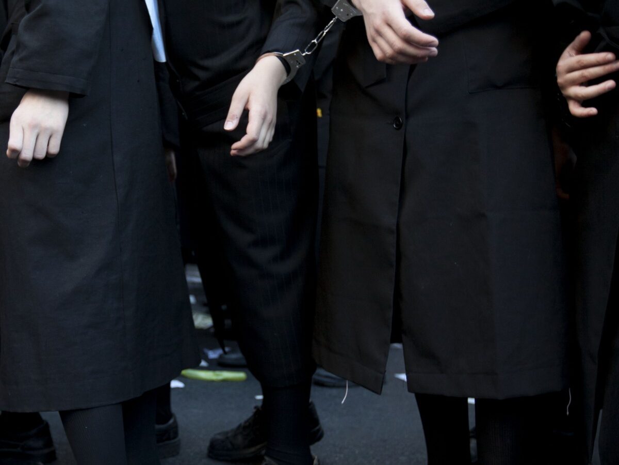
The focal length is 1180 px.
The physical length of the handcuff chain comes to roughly 0.08 meters.
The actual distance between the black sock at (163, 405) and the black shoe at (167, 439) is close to 0.07 meters.
